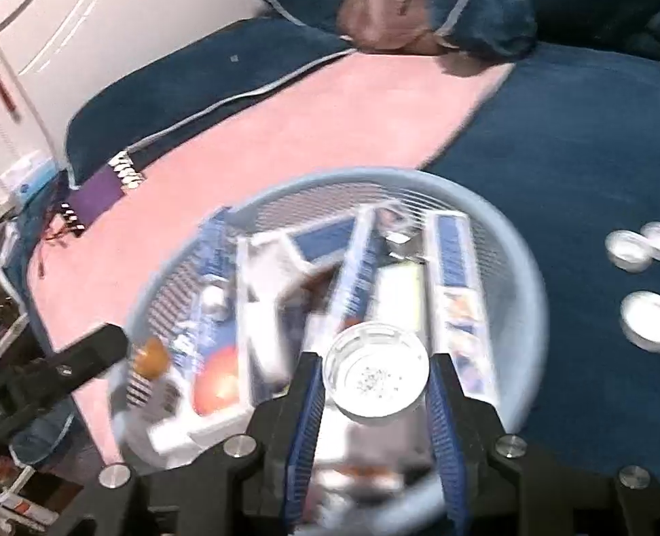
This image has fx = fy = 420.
**Question:** I need to know: is the spot at pixel column 193, row 289 nearer the camera than the spot at pixel column 410, row 404 is? Format: JSON
**Answer:** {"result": false}

**Question:** Say how far the spot at pixel column 115, row 87 is from the spot at pixel column 193, row 289. Use centimetres. Format: JSON
**Answer:** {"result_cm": 73.7}

**Question:** Estimate the distance between the camera and the spot at pixel column 604, row 225. Use centimetres. Format: JSON
**Answer:** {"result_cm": 28.2}

**Question:** Are the camera and the spot at pixel column 115, row 87 separated by more than 30cm? Format: JSON
**Answer:** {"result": true}

**Question:** How far back from the lens is the spot at pixel column 619, row 216? Use centimetres. Format: JSON
**Answer:** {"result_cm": 28.3}

**Question:** Check whether the distance from the camera to the spot at pixel column 291, row 61 exceeds 100cm. Format: JSON
**Answer:** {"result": false}

